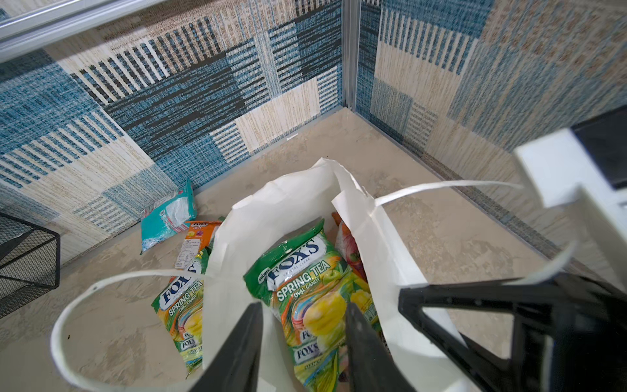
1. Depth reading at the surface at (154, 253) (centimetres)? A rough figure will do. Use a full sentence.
The range from the camera to the surface at (154, 253) is 51 centimetres.
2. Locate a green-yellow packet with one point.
(298, 271)
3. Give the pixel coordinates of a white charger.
I can't answer that: there isn't a white charger in the photo.
